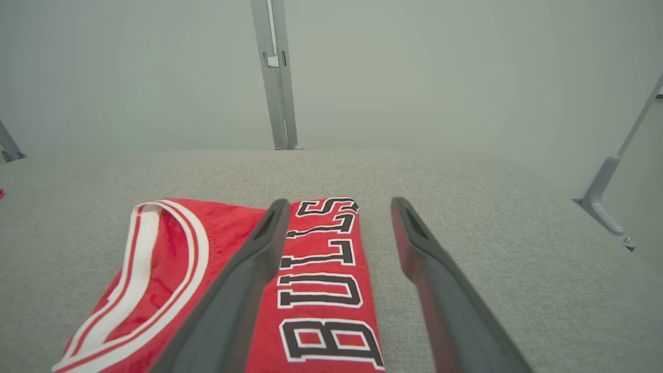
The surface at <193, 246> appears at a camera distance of 9in.
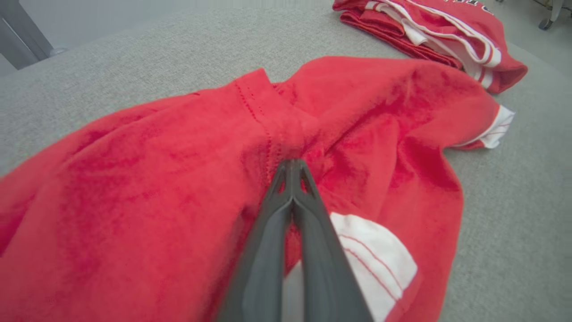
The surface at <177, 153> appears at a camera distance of 3in.
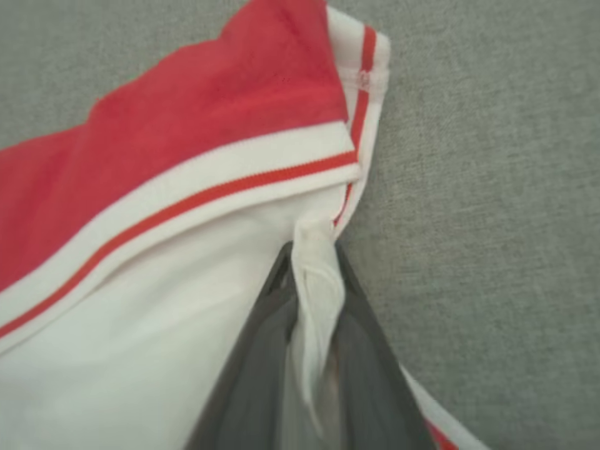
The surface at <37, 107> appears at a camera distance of 4in.
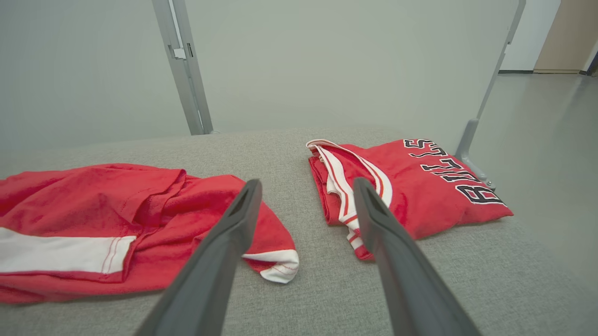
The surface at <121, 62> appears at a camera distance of 24in.
